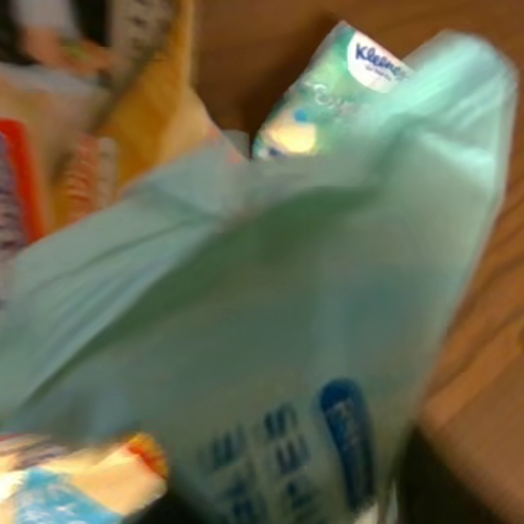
Tell me how much farther the gripper must advance to line up with the pale green packet at pixel (354, 72).
Answer: ~15.3 centimeters
Estimate the sideways and vertical offset of the pale green packet at pixel (354, 72) from the gripper's line of sight.
Answer: right: 2.2 centimeters; up: 6.0 centimeters
